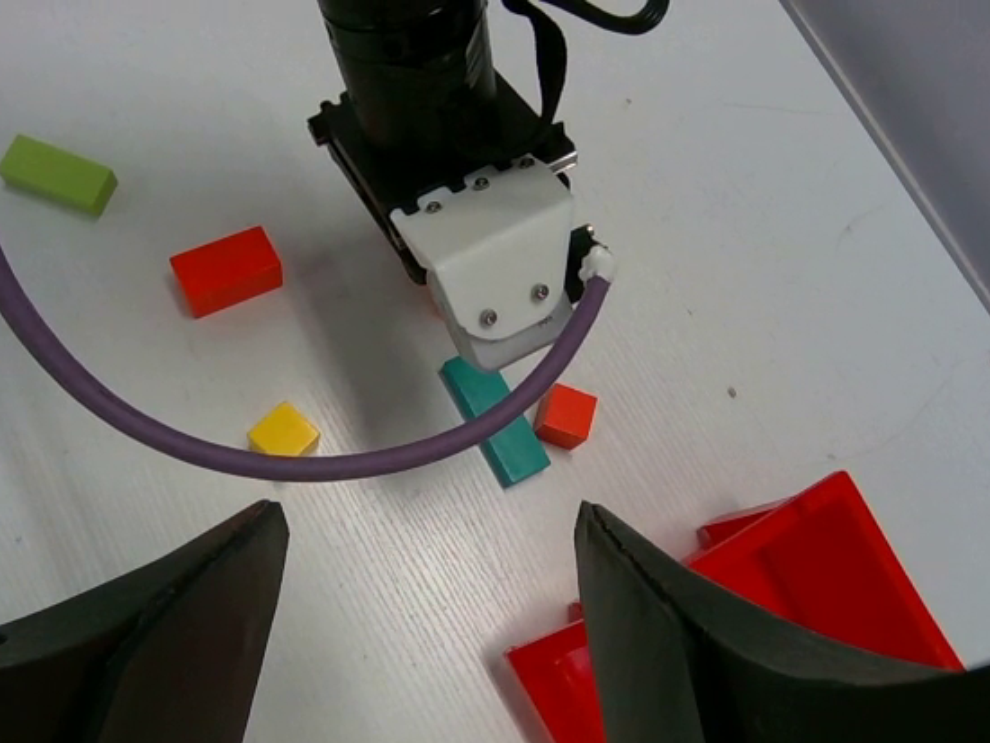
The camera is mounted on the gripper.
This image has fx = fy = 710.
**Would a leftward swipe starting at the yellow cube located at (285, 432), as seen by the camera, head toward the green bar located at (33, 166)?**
Yes.

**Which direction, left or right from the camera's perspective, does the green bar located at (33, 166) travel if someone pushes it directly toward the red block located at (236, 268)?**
Right.

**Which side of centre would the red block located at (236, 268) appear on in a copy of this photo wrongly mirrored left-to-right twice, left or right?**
Left.

